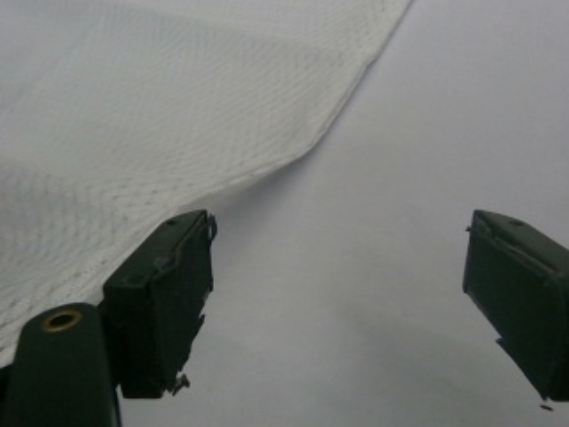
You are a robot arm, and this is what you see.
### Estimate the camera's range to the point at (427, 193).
0.178 metres.

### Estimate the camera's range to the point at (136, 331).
0.070 metres.

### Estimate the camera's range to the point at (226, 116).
0.218 metres.

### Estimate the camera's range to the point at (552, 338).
0.068 metres.

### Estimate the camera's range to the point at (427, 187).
0.179 metres.

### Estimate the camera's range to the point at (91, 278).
0.169 metres.

